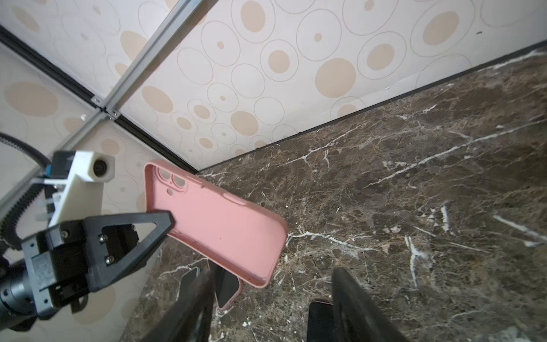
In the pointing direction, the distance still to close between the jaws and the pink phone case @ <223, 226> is 8.0 centimetres.
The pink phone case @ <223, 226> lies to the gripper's left.
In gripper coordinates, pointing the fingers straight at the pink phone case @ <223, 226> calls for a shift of 4.6 centimetres to the left and 4.1 centimetres down.
